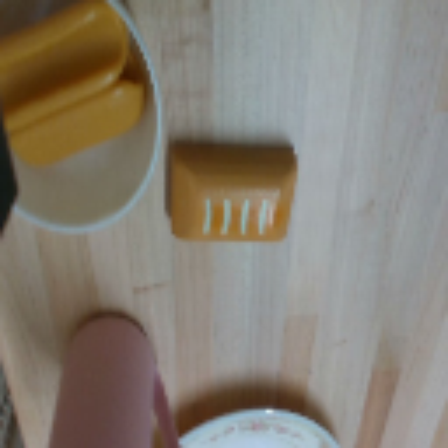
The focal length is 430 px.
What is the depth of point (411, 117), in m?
0.322
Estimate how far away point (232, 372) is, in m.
0.430
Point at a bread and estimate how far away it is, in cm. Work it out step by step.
Position in the image: (232, 190)
Opposite edges: (169, 190), (292, 190)
Span in the image = 292 - 169 = 123 px
True span ~ 8.9 cm
Depth = focal length * true span / span in the image = 430 * 8.9 / 123 = 31.1 cm
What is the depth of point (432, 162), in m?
0.342
